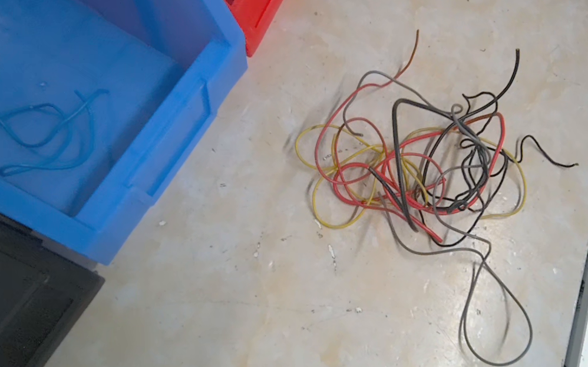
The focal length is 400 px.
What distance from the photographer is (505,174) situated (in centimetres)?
30.1

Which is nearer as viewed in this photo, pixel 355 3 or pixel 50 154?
pixel 50 154

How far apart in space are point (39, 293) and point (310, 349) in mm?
150

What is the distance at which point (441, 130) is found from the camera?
1.004 ft

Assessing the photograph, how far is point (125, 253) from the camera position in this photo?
0.269m

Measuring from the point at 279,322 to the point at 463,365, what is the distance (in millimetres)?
130

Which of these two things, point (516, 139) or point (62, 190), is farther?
point (516, 139)

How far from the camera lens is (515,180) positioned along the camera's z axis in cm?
30.0

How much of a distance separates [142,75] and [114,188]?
11.0 cm

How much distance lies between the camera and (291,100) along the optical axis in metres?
0.310

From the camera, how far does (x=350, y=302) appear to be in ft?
0.866

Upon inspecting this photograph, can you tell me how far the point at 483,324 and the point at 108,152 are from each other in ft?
0.922

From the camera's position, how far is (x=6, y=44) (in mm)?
307

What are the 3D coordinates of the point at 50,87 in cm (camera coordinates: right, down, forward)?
(-15.8, -5.8, 29.9)

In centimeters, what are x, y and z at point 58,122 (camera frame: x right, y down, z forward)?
(-15.1, -3.6, 29.2)

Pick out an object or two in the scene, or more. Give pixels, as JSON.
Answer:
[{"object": "tangled cables", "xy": [418, 165]}]

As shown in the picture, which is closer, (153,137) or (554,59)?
(153,137)

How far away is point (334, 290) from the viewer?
266 millimetres
